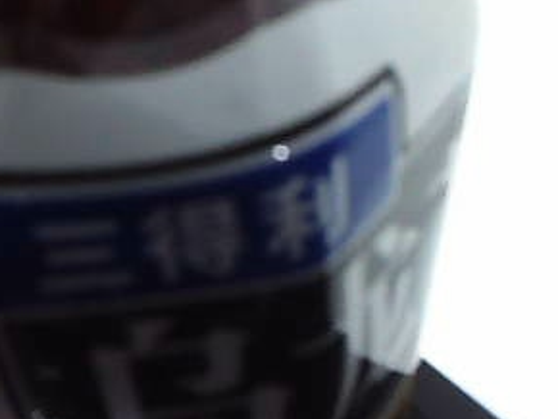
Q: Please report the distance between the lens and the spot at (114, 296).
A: around 6.3 centimeters
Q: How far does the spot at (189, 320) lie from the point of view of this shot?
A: around 6.5 centimeters
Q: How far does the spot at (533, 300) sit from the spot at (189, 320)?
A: around 79.3 centimeters
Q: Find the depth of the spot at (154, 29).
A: around 21.3 centimeters
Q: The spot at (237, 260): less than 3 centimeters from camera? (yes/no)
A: no
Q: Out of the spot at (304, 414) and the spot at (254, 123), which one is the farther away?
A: the spot at (254, 123)
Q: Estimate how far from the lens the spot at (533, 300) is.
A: around 81.9 centimeters
